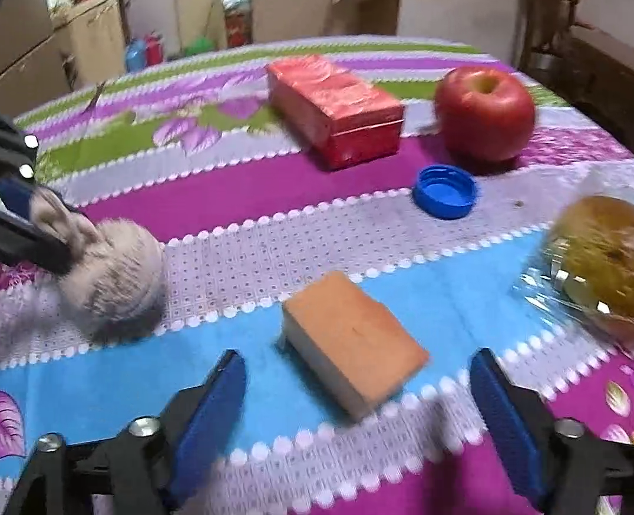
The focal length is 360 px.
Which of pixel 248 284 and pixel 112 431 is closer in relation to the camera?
pixel 112 431

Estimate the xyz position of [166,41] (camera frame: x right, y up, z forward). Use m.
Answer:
(-1.305, 1.767, 2.425)

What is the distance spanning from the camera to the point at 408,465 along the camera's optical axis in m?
0.10

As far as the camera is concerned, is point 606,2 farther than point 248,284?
Yes

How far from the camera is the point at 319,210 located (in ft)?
0.60

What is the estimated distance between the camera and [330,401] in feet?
0.39

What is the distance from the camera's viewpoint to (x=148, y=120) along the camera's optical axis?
265 millimetres

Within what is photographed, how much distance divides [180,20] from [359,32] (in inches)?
71.11

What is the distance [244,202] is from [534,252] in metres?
0.15

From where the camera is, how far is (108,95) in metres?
0.32

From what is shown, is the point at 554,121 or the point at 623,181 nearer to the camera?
the point at 623,181

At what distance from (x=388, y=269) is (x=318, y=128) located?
0.331 feet

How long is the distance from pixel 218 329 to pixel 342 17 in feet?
5.84

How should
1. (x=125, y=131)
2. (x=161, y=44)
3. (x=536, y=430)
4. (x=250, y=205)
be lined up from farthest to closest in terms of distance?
1. (x=161, y=44)
2. (x=125, y=131)
3. (x=250, y=205)
4. (x=536, y=430)

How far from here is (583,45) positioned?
65.8cm

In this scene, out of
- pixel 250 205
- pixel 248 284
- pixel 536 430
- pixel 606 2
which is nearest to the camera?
pixel 536 430

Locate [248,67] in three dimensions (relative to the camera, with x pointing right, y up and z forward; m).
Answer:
(-0.075, 0.196, 0.334)

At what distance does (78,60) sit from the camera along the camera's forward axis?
55.99 inches

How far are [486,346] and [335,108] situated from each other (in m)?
0.15

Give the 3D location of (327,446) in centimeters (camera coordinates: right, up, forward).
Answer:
(0.2, -6.2, 10.7)

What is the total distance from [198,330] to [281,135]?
0.15m

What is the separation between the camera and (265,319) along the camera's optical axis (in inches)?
5.56

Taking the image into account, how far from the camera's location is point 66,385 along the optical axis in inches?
4.76
